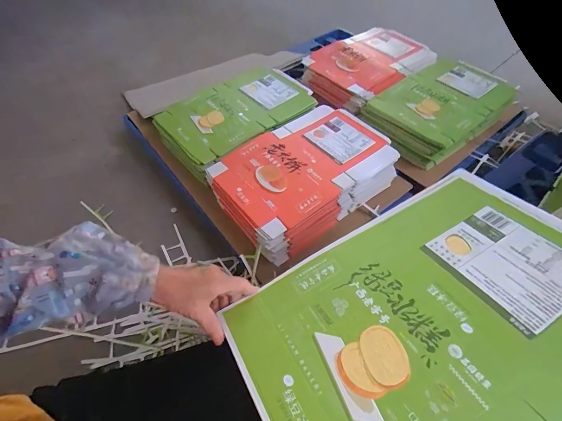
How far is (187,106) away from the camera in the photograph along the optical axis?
1032mm

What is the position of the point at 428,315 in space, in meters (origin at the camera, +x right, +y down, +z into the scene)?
(0.180, 0.127, 0.373)

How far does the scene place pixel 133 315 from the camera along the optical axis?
86.6 centimetres

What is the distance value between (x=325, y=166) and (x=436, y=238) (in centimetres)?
40.7

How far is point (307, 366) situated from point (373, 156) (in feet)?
2.03

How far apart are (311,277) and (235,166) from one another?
0.49m

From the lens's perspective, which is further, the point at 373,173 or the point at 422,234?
the point at 373,173

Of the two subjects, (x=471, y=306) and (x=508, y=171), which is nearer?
(x=471, y=306)

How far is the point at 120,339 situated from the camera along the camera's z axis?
83.9 cm

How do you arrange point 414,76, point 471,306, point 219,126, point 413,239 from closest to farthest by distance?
point 471,306
point 413,239
point 219,126
point 414,76

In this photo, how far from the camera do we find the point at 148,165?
5.064 feet

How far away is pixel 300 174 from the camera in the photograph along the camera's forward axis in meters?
0.78

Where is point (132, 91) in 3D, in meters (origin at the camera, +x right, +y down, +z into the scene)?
(-0.824, -0.661, 1.703)

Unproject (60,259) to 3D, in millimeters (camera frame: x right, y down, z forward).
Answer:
(-238, 53, 331)

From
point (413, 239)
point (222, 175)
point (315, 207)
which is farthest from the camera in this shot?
point (222, 175)

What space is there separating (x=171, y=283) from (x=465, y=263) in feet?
1.26

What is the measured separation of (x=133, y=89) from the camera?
66.40 inches

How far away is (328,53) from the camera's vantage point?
1165 millimetres

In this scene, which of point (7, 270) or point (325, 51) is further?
point (325, 51)

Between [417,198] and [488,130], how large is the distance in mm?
816

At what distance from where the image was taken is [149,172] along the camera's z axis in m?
1.59

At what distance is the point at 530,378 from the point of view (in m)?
0.32
